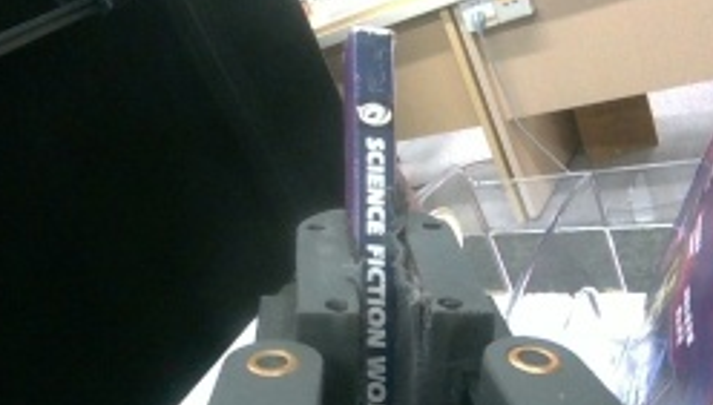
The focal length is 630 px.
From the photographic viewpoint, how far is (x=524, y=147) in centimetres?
180.9

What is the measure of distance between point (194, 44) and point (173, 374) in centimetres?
81.4

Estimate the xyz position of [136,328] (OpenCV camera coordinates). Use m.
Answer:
(-0.519, 0.298, 1.433)

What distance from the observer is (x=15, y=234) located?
4.014 ft

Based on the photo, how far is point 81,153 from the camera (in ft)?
4.400

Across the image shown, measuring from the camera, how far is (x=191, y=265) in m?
1.564

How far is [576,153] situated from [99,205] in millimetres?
1401

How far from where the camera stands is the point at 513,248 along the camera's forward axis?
43.7 cm

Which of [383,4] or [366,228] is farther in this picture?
[383,4]

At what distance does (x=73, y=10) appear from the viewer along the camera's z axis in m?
1.309

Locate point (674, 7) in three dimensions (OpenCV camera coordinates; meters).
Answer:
(0.664, -0.410, 1.366)

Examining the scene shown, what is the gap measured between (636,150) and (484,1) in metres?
0.725

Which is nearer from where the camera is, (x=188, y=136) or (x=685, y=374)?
(x=685, y=374)

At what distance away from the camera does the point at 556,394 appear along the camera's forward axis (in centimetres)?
6.5

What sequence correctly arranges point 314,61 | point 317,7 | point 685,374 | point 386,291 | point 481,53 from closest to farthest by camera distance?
1. point 386,291
2. point 685,374
3. point 314,61
4. point 481,53
5. point 317,7

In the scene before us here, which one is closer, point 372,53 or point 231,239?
point 372,53

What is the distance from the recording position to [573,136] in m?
1.958

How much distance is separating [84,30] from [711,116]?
1757 mm

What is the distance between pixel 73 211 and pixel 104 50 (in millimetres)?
370

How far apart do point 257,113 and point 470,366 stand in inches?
60.73

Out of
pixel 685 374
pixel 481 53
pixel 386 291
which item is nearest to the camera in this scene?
pixel 386 291

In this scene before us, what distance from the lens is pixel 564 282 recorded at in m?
0.439

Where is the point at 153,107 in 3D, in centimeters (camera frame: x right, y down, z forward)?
(-48.9, -22.8, 147.9)
